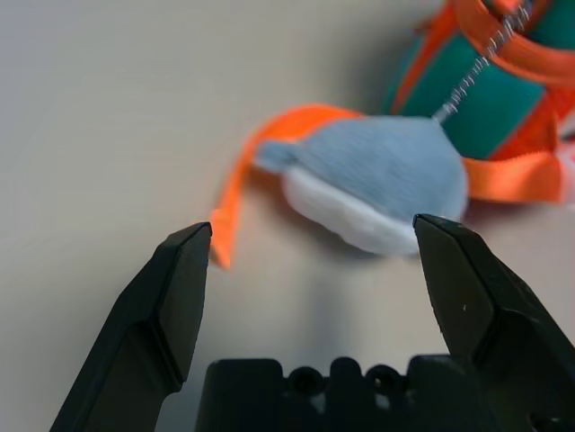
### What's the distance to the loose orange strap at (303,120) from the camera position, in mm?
It's about 228 mm away.

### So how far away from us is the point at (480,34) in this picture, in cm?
16.0 cm or so.

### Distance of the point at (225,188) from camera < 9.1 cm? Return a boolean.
false

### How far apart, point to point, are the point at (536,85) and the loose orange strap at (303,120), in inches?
Estimated: 4.9 in.

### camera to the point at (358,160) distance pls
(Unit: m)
It's roughly 0.157 m from the lens.

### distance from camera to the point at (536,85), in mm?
158 mm, roughly.

